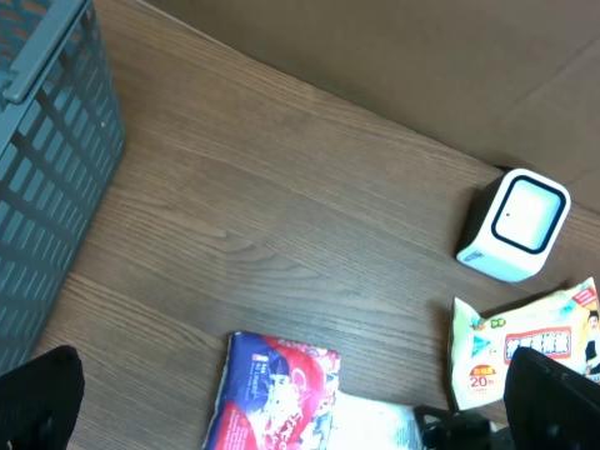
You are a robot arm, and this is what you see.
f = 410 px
Per the wrist feed, pointing the jaws at the grey basket at pixel 6,131 needs a move up.
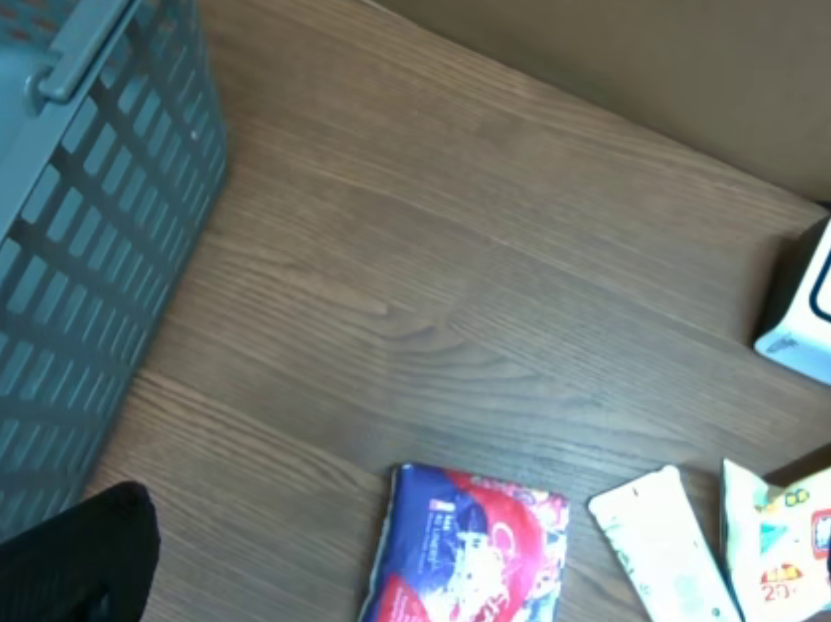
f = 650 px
Per the wrist feed, pointing the jaws at the grey basket at pixel 36,128 needs a move up.
